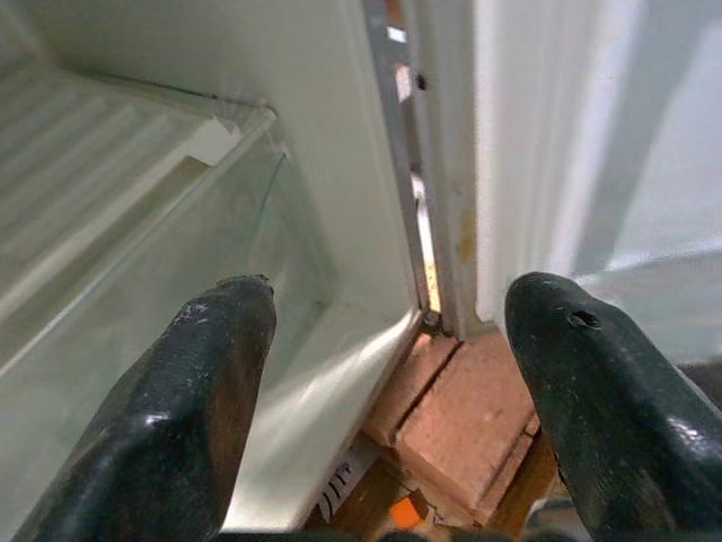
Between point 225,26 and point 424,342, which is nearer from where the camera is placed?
point 225,26

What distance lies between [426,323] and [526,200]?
200 millimetres

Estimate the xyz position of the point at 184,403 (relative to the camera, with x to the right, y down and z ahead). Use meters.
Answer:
(-0.023, 0.017, 0.060)

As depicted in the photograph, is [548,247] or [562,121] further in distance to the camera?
[548,247]

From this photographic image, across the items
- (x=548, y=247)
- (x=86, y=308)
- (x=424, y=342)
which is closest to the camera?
(x=86, y=308)

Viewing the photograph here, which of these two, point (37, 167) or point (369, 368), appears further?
point (369, 368)

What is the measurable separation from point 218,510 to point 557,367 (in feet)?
0.199

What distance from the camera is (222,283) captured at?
9.0 cm

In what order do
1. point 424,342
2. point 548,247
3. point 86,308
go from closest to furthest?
point 86,308
point 548,247
point 424,342

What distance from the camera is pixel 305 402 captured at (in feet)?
1.414

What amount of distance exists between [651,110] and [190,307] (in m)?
0.294

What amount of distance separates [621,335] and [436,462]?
39.6cm

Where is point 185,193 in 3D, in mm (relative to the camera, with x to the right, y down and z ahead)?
(-116, -49, 300)

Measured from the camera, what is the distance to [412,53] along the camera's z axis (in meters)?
0.246

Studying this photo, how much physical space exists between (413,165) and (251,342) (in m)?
0.255

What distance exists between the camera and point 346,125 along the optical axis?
0.311 metres

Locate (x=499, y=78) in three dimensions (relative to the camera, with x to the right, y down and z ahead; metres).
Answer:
(0.074, -0.105, 0.253)

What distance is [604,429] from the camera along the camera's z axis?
6.7 cm

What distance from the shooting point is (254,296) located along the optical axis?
0.286 feet

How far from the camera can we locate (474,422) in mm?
440

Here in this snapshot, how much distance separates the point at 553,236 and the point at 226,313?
324mm

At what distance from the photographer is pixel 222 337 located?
0.232ft

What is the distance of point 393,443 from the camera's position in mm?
465
